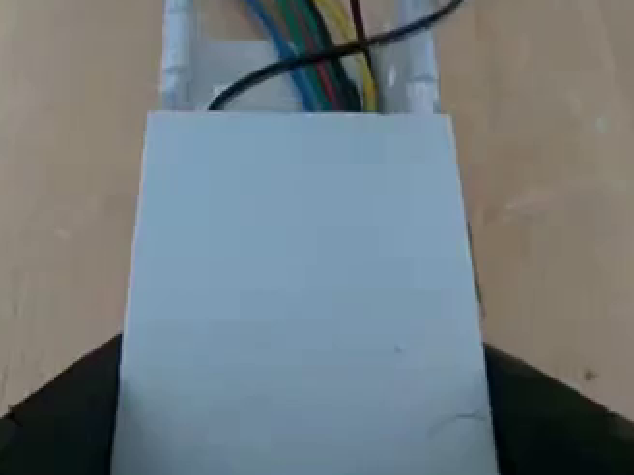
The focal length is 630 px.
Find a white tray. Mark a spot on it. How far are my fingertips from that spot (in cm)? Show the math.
Where the fingertips would meet: at (297, 375), depth ≈ 10.9 cm
White tray: at (294, 362), depth ≈ 8.9 cm
Forward = object depth − fingertip depth = 8.9 − 10.9 = -2.0 cm
Right of the fingertips ≈ -0.2 cm
Down from the fingertips ≈ -0.5 cm
Straight-line distance = √(forward² + right² + down²) = √((-2.0)² + (-0.2)² + (-0.5)²) = 2.1 cm
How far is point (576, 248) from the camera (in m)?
0.14
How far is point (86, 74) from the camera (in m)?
0.17
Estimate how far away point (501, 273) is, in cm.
14.3
